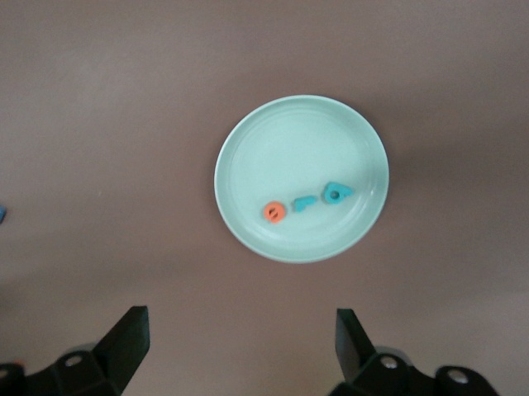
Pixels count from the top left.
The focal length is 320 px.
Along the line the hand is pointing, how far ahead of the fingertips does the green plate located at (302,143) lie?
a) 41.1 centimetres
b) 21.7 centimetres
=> b)
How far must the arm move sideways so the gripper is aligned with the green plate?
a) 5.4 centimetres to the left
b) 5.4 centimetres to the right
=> b)
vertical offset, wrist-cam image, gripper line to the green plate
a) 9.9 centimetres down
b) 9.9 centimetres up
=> b)
